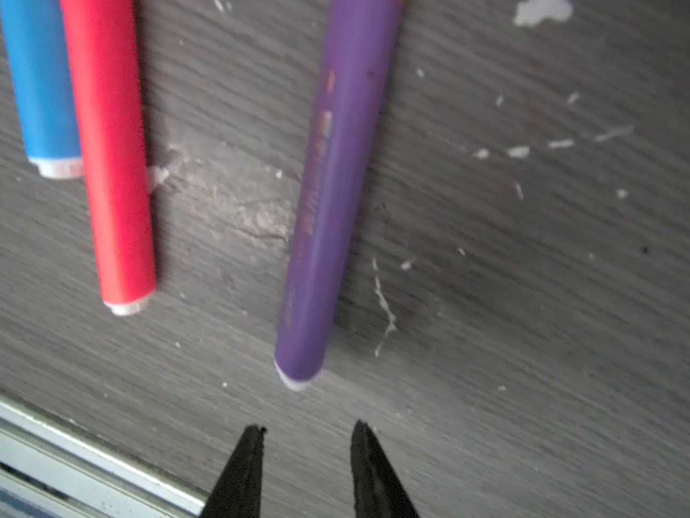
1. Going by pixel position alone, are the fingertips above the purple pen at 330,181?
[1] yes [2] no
[2]
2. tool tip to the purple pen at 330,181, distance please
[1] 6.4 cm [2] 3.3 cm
[1]
